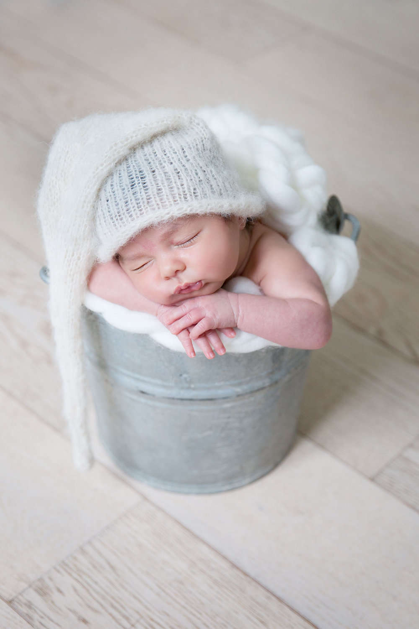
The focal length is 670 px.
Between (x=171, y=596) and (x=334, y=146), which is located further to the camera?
(x=334, y=146)

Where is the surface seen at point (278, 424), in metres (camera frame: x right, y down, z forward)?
(0.10, 0.15, 0.94)

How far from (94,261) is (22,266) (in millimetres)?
609

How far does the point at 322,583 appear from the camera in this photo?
0.86 m

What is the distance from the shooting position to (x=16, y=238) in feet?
4.55

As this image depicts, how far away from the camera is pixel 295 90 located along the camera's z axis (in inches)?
70.6

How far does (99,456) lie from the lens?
40.5 inches

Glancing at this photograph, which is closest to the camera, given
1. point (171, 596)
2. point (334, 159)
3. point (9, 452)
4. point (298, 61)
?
point (171, 596)

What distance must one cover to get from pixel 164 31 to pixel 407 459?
1517 mm

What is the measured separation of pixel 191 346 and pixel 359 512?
16.1 inches

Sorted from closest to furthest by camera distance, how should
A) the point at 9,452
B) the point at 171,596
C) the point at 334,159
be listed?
1. the point at 171,596
2. the point at 9,452
3. the point at 334,159

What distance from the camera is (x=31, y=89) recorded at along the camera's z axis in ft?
5.86

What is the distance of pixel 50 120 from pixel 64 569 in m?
1.17

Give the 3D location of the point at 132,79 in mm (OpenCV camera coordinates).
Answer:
(-209, -633, 1815)

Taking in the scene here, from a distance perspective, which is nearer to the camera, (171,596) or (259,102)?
(171,596)

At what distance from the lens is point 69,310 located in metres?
0.78

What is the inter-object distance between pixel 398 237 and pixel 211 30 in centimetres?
100

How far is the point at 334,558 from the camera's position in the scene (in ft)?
2.93

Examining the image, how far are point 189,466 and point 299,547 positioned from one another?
0.18 metres

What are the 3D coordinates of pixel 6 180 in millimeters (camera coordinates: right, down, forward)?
(-462, -304, 1526)

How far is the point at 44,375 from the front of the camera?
1137 millimetres

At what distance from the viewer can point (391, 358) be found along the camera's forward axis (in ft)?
3.86

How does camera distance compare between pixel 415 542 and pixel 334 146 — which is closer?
pixel 415 542
